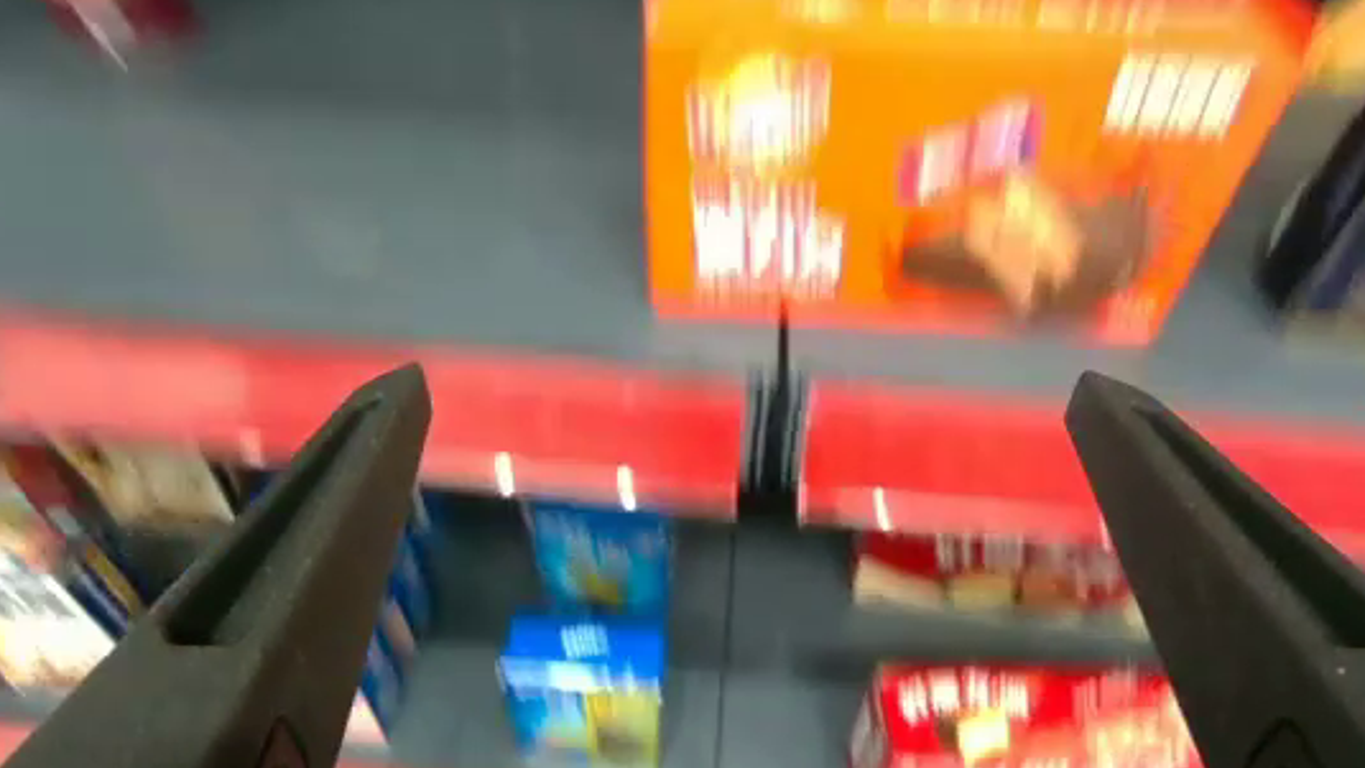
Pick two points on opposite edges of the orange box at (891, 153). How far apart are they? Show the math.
Real size ≈ 15.2 cm
Edges: (646, 153), (1256, 153)
Apparent size = 1256 − 646 = 610 px
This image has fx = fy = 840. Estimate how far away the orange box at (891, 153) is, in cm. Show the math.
Depth = focal length × real size ÷ apparent size = 840 × 15.2 ÷ 610 = 20.9 cm
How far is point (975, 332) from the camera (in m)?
0.250
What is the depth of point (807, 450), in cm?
23.6
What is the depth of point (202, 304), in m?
0.241
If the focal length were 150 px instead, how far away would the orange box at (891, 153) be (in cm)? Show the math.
Depth = focal length × real size ÷ apparent size = 150 × 15.2 ÷ 610 = 3.7 cm
